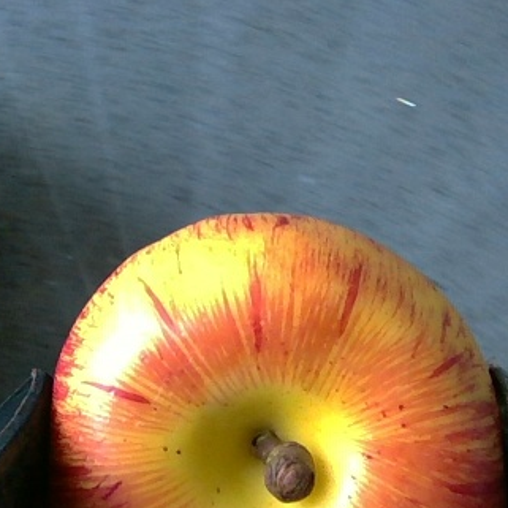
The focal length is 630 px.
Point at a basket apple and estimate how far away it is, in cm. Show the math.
Location: (279, 443)
Opposite edges: (54, 421), (499, 421)
Apparent size = 499 - 54 = 445 px
Real size ≈ 6.0 cm
Distance from the camera = focal length * real size / apparent size = 630 * 6.0 / 445 = 8.5 cm
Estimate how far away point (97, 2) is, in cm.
31.8
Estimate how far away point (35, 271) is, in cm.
26.4
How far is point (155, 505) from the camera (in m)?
0.080
